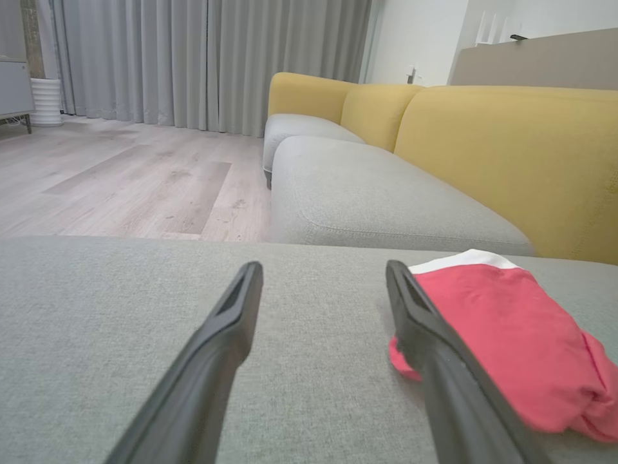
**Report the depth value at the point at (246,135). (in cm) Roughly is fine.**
I'd estimate 349 centimeters.

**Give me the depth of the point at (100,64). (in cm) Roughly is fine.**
307 centimeters.

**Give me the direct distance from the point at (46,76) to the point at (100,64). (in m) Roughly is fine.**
Roughly 0.57 meters in a straight line.

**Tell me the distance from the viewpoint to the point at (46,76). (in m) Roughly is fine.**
Somewhere near 2.64 meters.

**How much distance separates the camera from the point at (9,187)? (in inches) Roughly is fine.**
Depth: 54 inches.

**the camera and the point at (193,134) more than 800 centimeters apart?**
No

